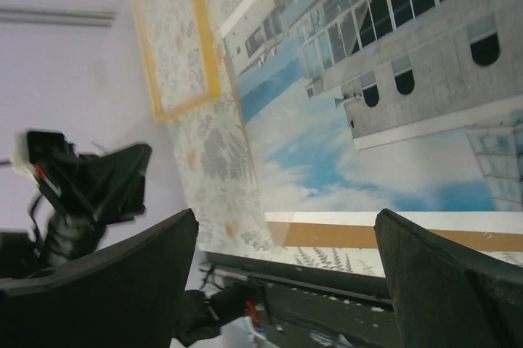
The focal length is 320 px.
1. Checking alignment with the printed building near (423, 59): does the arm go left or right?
Right.
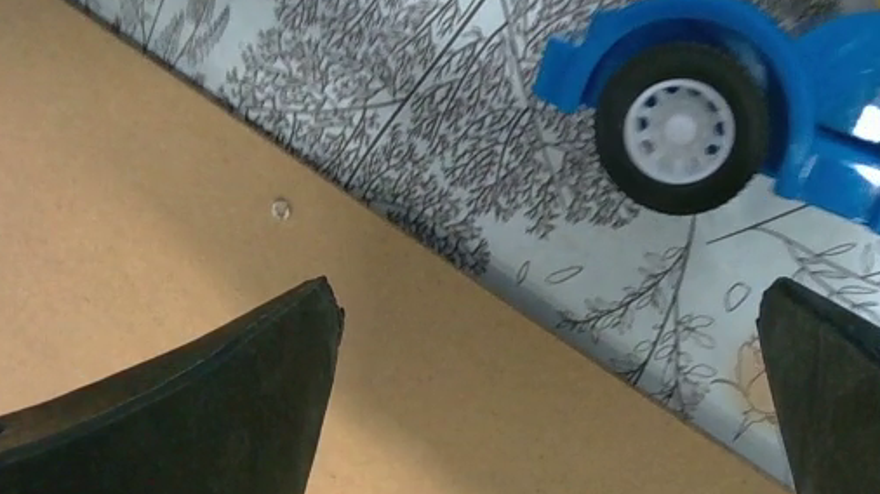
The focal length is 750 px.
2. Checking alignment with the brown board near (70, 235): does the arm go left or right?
Left.
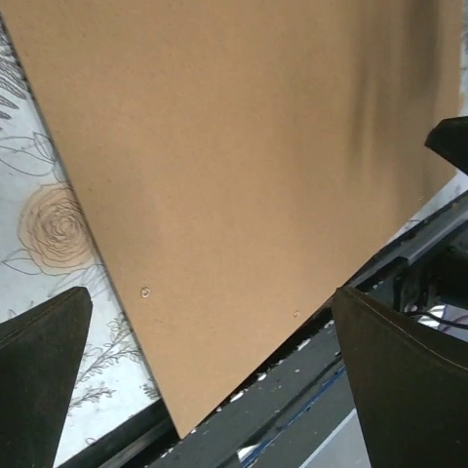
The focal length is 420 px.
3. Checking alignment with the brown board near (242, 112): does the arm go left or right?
Right.
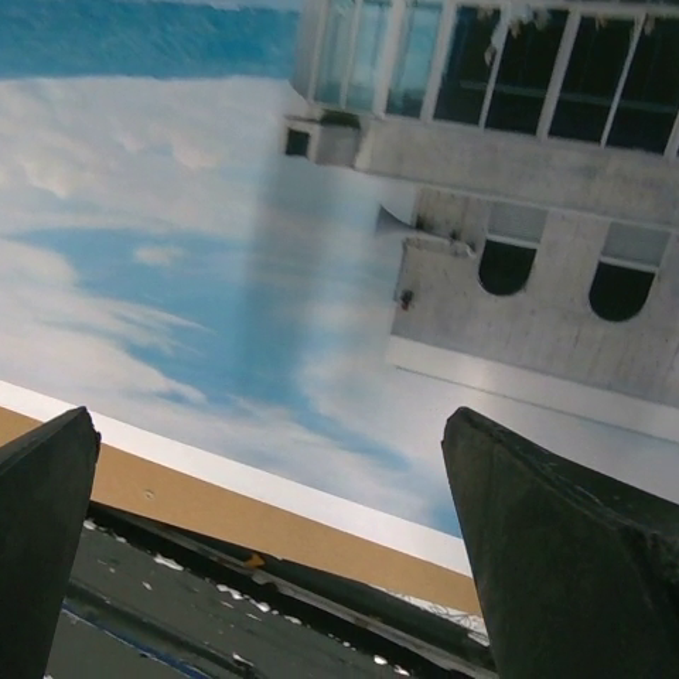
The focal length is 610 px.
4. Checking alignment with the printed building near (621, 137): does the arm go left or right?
Right.
